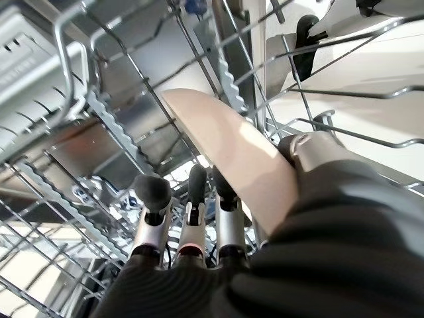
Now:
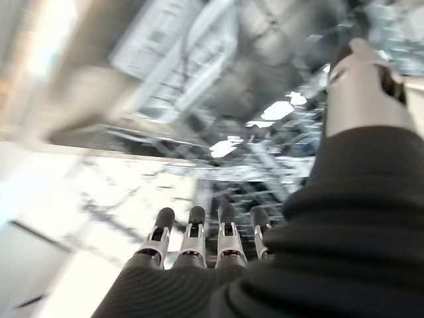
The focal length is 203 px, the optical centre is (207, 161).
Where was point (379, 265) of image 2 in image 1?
on the gripper
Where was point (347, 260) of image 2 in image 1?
on the gripper
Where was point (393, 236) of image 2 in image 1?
on the gripper
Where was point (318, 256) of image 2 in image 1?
on the gripper
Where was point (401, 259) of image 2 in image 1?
on the gripper
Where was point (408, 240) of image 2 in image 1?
on the gripper
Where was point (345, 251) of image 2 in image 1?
on the gripper
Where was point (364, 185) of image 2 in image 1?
on the gripper
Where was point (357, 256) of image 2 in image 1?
on the gripper
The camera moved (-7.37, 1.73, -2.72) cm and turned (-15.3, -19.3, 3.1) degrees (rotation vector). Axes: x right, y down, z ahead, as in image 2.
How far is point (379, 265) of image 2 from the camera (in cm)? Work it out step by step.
Same point in image 1: it moves with the camera, so can't triangulate
Estimated depth ~ 4.5 cm
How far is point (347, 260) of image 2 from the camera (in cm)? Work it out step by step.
Same point in image 1: it moves with the camera, so can't triangulate
Estimated depth ~ 4.8 cm
